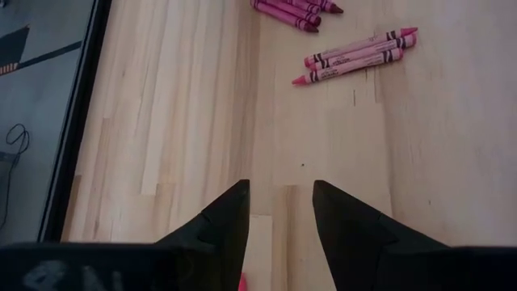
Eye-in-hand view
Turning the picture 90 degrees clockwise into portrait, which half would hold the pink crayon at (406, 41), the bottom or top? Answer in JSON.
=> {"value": "bottom"}
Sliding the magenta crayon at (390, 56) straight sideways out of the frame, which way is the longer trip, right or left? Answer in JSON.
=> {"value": "left"}
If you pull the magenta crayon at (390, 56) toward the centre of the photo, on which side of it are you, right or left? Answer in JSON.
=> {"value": "left"}
